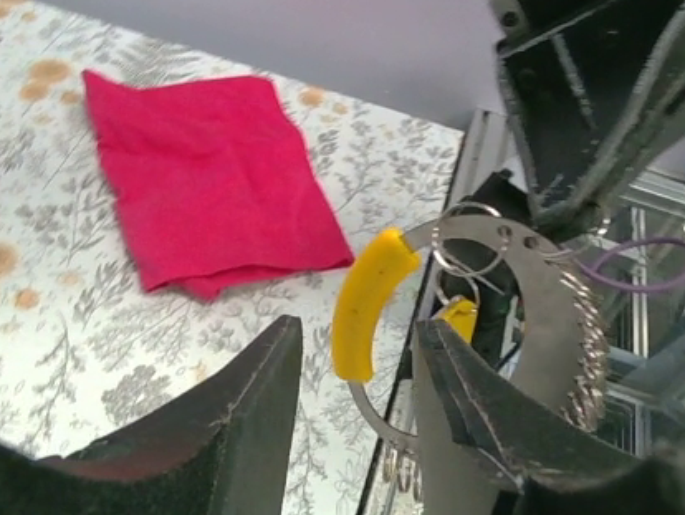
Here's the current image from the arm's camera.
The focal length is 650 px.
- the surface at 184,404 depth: 93 mm
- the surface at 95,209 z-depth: 624 mm
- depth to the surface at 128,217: 605 mm
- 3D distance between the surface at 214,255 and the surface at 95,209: 141 mm
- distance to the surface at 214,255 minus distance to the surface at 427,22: -180 mm
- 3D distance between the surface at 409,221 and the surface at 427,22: 256 mm
